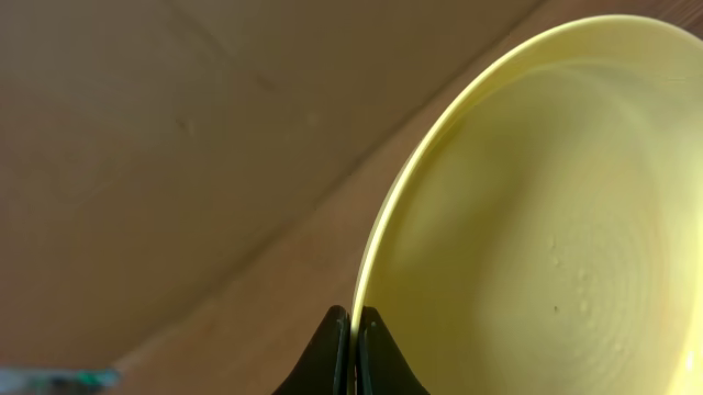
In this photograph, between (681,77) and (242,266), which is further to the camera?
(242,266)

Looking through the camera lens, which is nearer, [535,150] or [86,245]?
[535,150]

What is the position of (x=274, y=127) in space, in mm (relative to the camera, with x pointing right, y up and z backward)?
(-103, 92, -463)

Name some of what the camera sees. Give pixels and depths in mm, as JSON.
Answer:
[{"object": "pale yellow-green plate", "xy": [549, 218], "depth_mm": 109}]

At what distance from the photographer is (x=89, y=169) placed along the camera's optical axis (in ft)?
1.38

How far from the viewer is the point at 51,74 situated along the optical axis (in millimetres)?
342

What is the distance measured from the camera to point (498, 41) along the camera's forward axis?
0.48 meters

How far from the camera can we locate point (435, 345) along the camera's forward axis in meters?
0.11

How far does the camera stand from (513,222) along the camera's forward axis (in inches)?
4.21

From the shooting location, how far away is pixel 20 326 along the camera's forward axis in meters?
0.58

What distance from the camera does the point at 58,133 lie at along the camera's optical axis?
38.2 centimetres

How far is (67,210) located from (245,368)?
0.32 meters

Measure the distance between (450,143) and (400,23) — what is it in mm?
381

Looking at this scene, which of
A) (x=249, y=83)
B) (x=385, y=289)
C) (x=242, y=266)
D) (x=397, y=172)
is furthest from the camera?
(x=242, y=266)

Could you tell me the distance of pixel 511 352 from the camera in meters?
0.11

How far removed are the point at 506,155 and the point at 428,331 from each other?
0.185ft

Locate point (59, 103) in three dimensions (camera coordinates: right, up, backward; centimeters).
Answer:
(-30.1, 9.7, -36.2)

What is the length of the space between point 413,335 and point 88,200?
49.7cm
